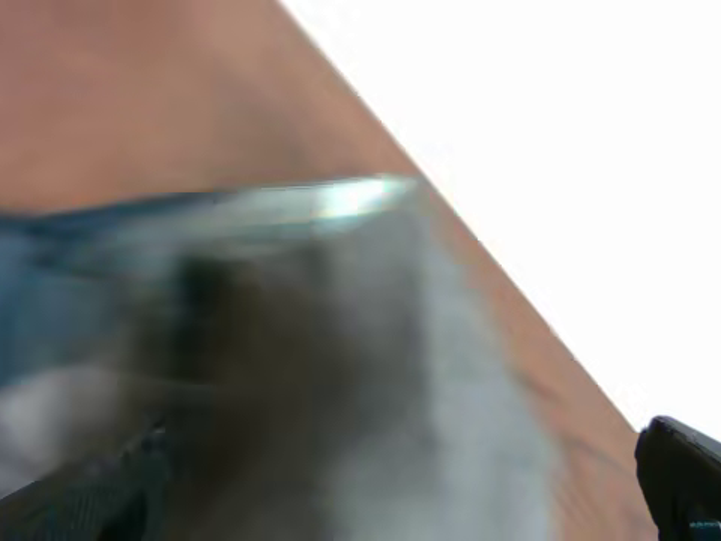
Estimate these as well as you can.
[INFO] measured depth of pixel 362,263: 422mm
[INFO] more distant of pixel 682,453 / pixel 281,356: Pixel 281,356
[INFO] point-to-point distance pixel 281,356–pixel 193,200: 124mm
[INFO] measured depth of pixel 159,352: 300mm
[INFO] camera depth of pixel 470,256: 505mm
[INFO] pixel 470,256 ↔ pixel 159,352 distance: 318mm
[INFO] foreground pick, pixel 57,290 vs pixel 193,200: Pixel 57,290
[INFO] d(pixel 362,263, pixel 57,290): 219mm
